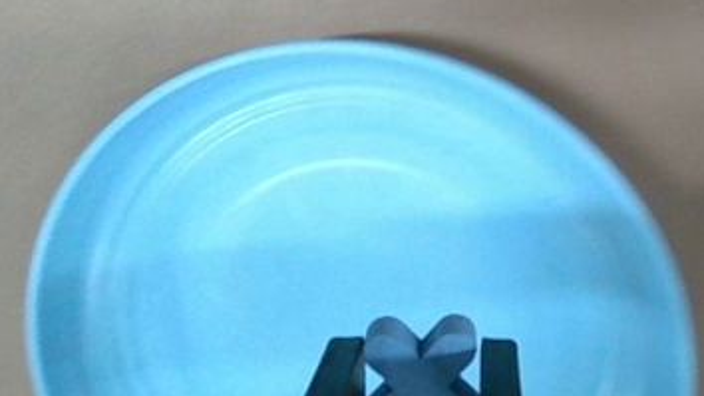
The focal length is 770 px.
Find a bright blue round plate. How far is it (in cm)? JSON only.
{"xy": [299, 192], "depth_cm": 24.0}
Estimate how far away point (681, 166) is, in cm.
23.1
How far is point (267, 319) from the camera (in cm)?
25.0
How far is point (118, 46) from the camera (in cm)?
23.9
